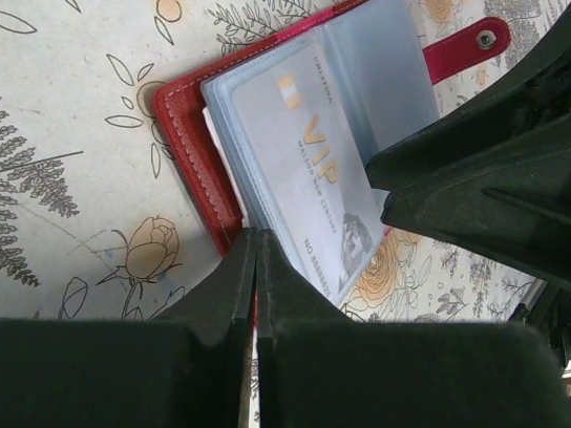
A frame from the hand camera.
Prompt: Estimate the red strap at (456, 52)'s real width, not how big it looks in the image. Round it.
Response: 2 cm

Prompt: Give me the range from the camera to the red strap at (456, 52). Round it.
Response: 22 cm

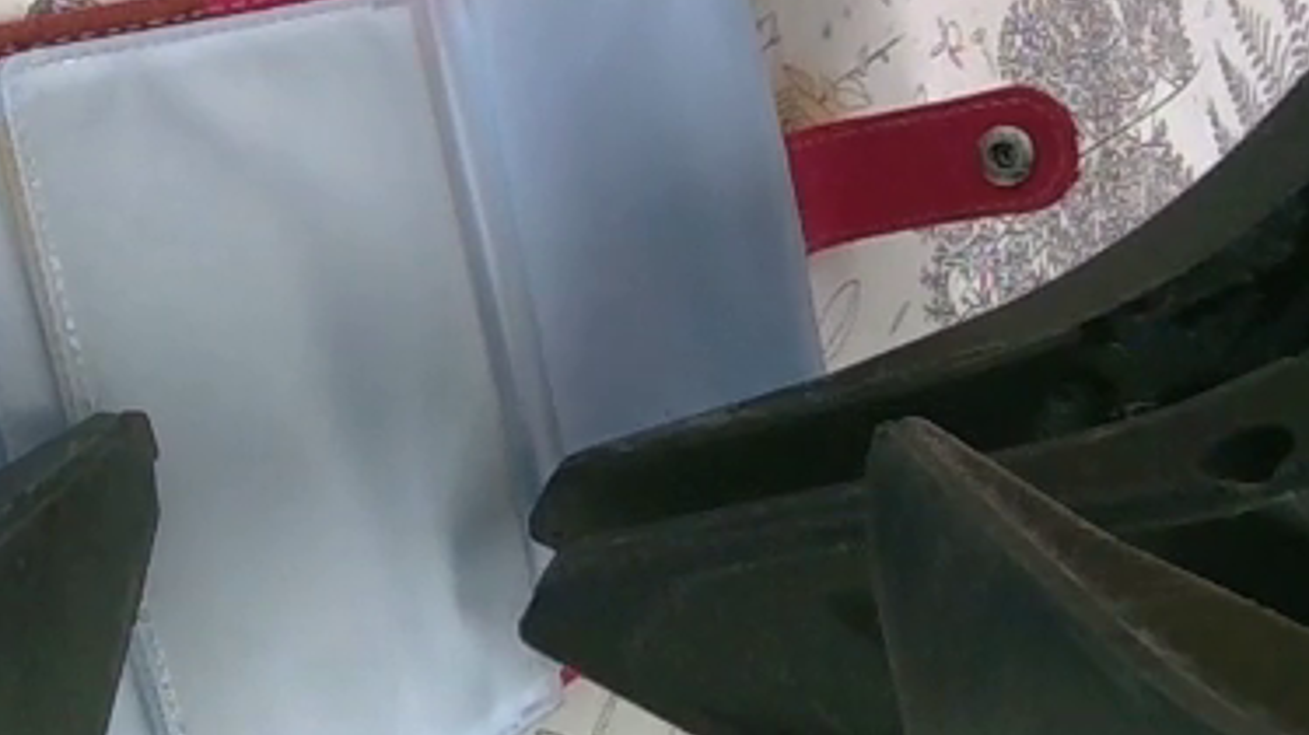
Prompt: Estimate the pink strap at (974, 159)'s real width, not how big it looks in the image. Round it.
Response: 2 cm

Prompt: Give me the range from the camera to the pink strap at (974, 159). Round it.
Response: 23 cm

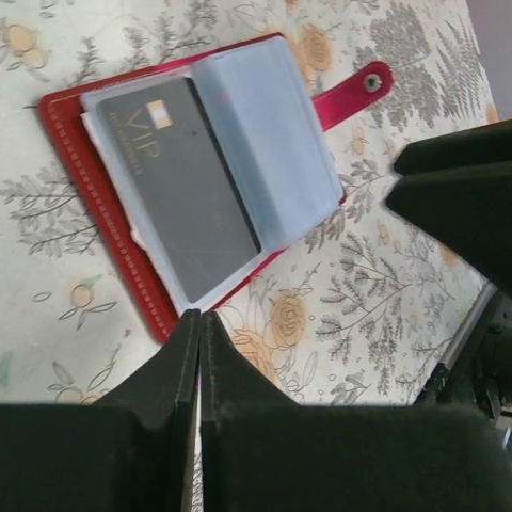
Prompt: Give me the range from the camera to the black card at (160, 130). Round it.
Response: 19 cm

